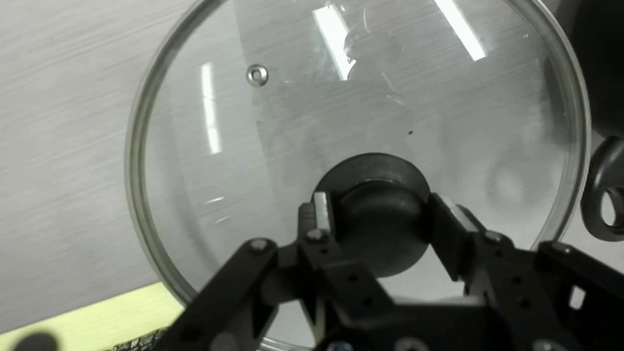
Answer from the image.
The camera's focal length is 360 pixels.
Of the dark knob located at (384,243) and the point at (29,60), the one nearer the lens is the dark knob located at (384,243).
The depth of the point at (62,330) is 401 mm.
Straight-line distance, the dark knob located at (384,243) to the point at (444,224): 26 mm.
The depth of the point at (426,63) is 306 mm.
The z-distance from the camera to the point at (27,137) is 309 mm.
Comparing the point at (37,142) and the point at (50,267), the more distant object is the point at (50,267).
